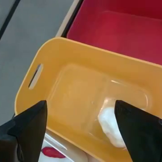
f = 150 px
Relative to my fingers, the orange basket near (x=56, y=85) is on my left.
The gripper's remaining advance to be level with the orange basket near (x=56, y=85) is 7.0 inches.
